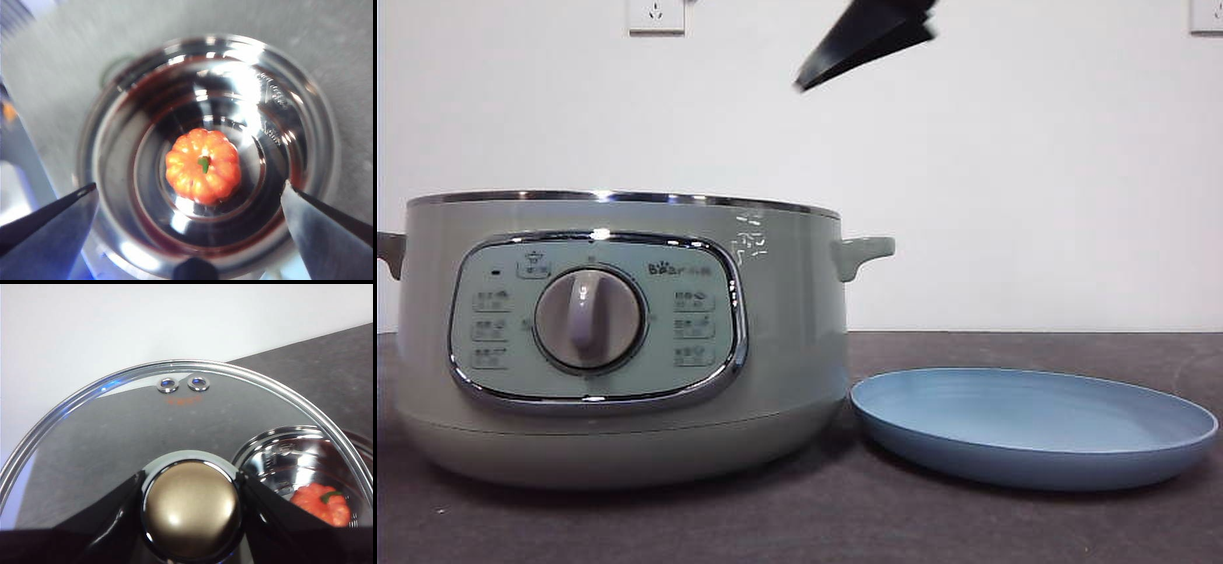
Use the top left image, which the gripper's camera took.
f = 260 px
Approach-axis distance from fingertips to the pumpkin at [203, 165], please. Roughly is fine.
5 in
left or right of the gripper, the pumpkin at [203, 165]?
right
